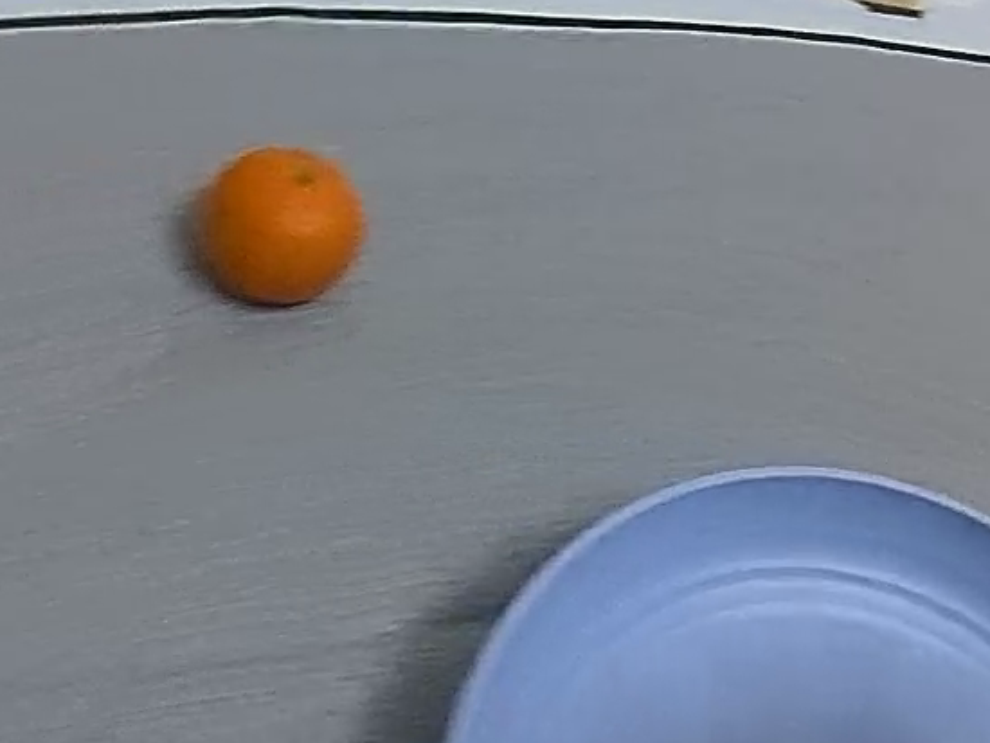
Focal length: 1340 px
Question: For the orange at pixel (278, 223), is its width over 0.02 m? (yes/no)
Answer: yes

Question: How far is the orange at pixel (278, 223) from the light blue plate at pixel (767, 711) in meters? Digits only.
Answer: 0.155

